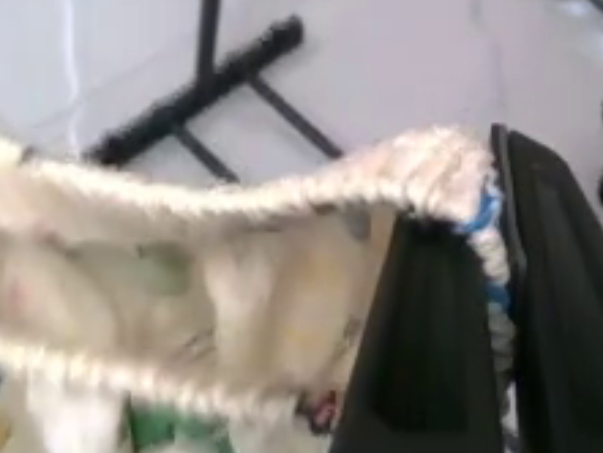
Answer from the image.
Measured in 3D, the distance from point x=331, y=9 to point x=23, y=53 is 46.9 centimetres.
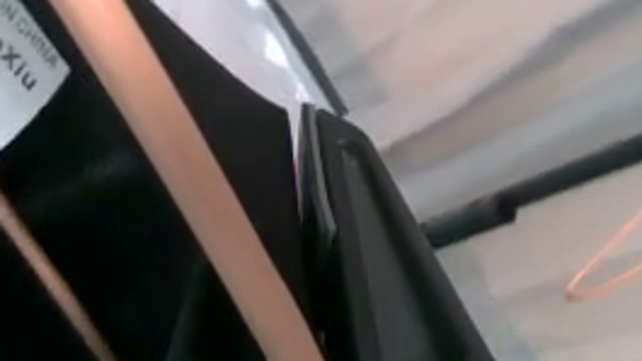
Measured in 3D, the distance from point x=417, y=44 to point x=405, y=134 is 17.6 centimetres.
